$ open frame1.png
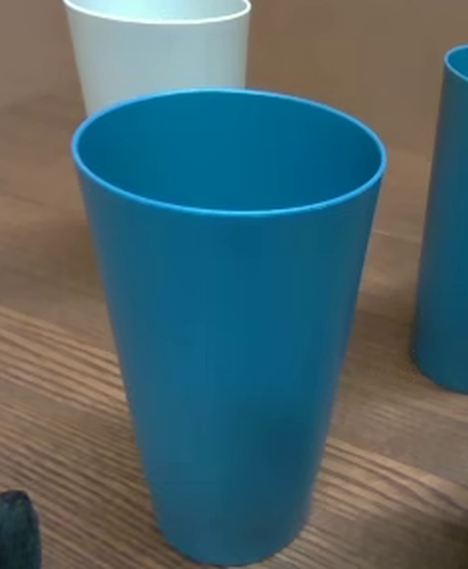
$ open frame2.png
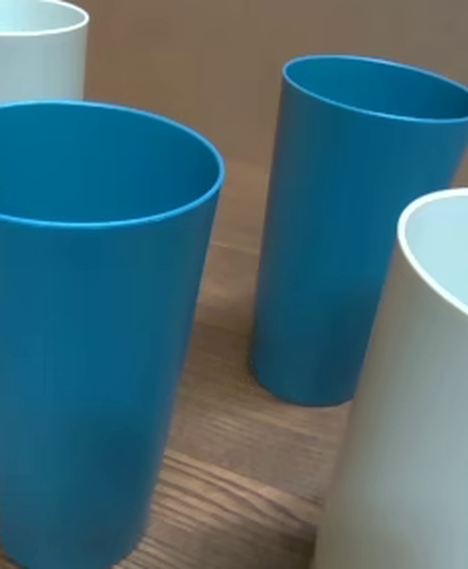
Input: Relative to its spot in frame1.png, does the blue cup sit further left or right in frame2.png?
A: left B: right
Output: A
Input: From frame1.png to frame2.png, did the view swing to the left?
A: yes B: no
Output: B
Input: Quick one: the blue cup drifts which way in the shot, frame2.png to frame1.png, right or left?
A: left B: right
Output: B
